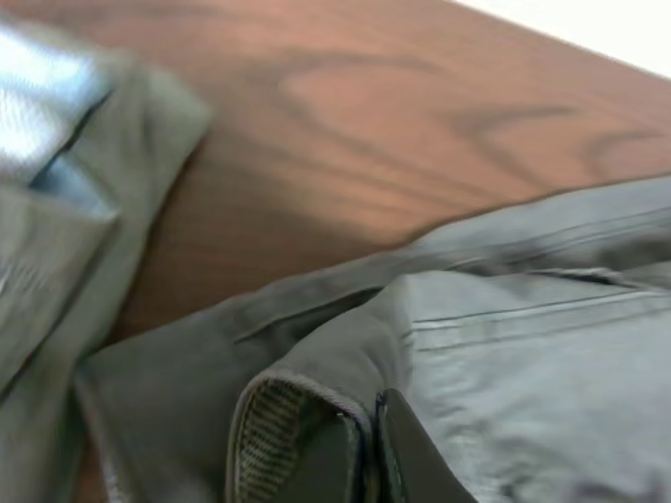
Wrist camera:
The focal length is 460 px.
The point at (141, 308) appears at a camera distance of 16.0 centimetres.
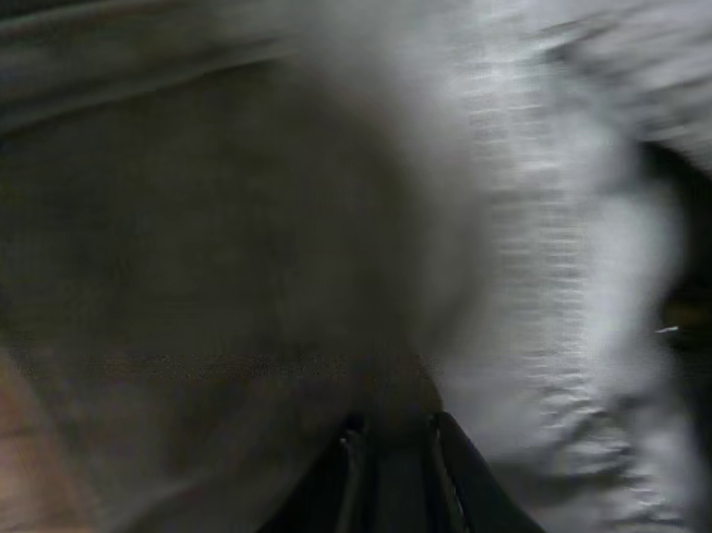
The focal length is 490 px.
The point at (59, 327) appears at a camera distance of 9.9 centimetres.
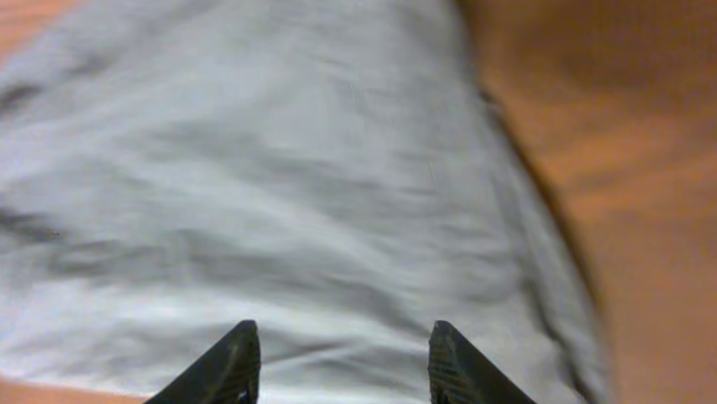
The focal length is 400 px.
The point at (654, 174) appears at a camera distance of 19.2 centimetres.
